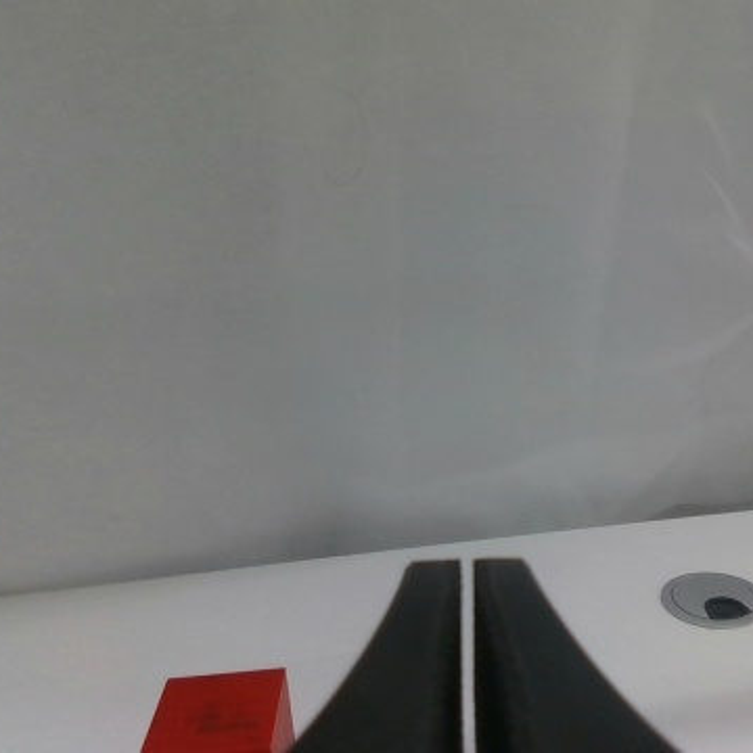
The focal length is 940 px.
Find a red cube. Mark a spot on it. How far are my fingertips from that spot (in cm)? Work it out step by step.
Where the fingertips would meet: at (490, 626), depth ≈ 11.9 cm
Red cube: at (218, 712), depth ≈ 38.2 cm
Forward = object depth − fingertip depth = 38.2 − 11.9 = 26.3 cm
Right of the fingertips ≈ -9.5 cm
Down from the fingertips ≈ 10.4 cm
Total distance = √(forward² + right² + down²) = √(26.3² + (-9.5)² + 10.4²) = 29.8 cm
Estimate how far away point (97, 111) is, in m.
0.52
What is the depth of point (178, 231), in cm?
54.8
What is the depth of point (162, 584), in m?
0.60
